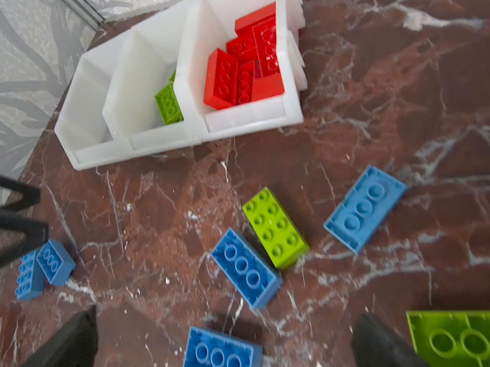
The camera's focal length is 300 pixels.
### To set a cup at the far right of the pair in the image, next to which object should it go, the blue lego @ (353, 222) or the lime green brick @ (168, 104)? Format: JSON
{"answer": "the blue lego"}

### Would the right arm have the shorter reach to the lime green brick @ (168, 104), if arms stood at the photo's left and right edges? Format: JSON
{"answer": "no"}

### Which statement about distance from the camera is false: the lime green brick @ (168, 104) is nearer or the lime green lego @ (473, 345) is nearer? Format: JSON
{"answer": "the lime green brick is nearer"}

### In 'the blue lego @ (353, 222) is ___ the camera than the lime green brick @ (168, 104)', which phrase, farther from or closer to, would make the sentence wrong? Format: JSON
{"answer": "farther from"}

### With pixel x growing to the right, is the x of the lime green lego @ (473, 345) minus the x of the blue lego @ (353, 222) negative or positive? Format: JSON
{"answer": "positive"}

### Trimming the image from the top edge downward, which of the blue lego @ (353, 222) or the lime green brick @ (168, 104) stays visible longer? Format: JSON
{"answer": "the blue lego"}

